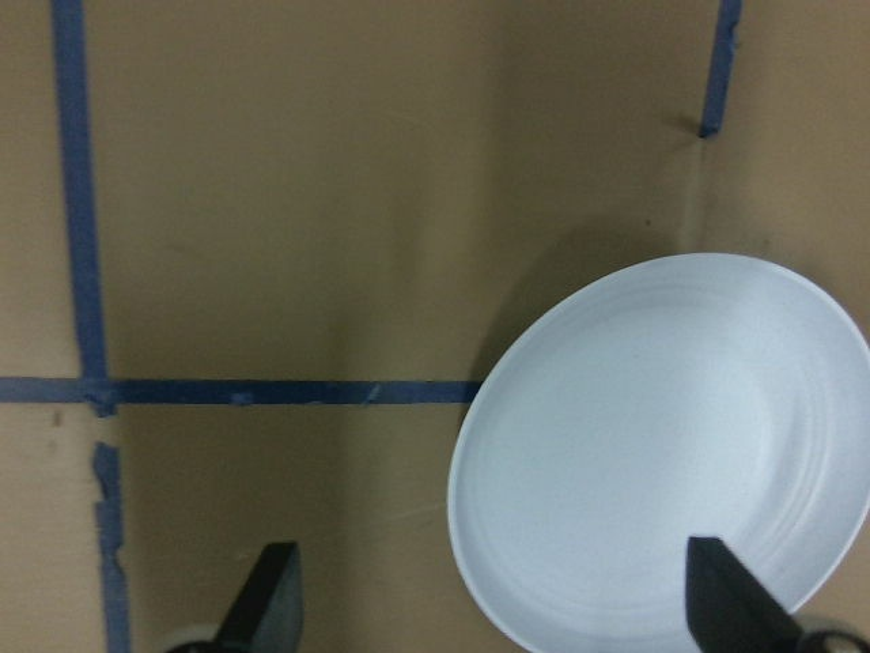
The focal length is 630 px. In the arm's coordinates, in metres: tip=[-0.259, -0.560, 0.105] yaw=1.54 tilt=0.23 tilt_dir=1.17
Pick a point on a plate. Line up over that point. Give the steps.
Plate: at (687, 400)
Spot straight below the gripper: (412, 414)
Offset right in the image ≈ 0.127 m
Offset up in the image ≈ -0.003 m
Image right, in the arm's axes = (cos(yaw), sin(yaw)) = (cos(1.54), sin(1.54)) = (0.031, 1.000)
Image up, in the arm's axes = (-sin(yaw), cos(yaw)) = (-1.000, 0.031)
Move = offset right * image right + offset up * image up = 0.127 * (0.031, 1.000) + (-0.003) * (-1.000, 0.031) = (0.007, 0.127) m
Goal = tip + move = (-0.259, -0.560) + (0.007, 0.127) = (-0.252, -0.433) m
Length of the move = sqrt(0.007^2 + 0.127^2) = 0.127 m
Already lined up (within 0.02 m)? 0.127 >= 0.02, so no
